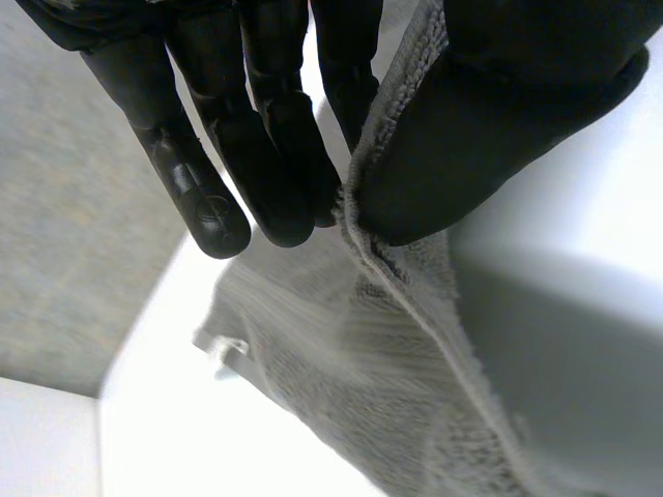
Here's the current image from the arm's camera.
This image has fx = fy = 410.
**depth of pixel x=211, y=264**
54.4 centimetres

**Give me the depth of pixel x=114, y=372.**
63.2 centimetres

**Depth ordering question: pixel x=79, y=404 in front of pixel x=179, y=390 relative to the camera?**
Nope

**What distance separates pixel x=80, y=246 from the camera?**
59.8 centimetres

**What's the camera depth reading for pixel x=227, y=383?**
38.3 centimetres

